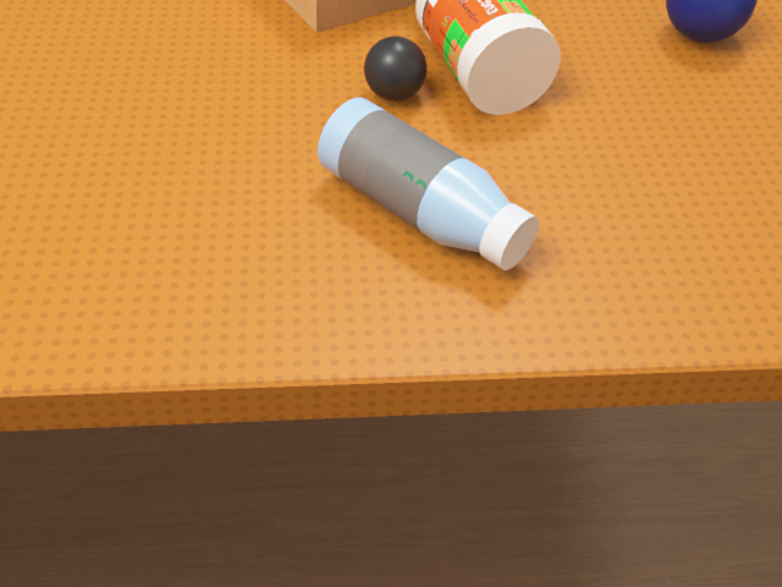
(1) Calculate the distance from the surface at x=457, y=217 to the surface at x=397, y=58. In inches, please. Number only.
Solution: 5.2
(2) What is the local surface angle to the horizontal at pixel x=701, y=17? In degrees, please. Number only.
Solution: 89
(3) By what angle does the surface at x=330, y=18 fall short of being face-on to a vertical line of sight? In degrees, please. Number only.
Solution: 90
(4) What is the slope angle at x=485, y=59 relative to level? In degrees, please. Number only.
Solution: 89
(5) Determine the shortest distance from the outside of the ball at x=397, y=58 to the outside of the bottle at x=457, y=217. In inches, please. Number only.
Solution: 1.4
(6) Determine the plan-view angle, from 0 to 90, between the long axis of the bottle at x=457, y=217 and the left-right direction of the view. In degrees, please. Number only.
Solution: 43
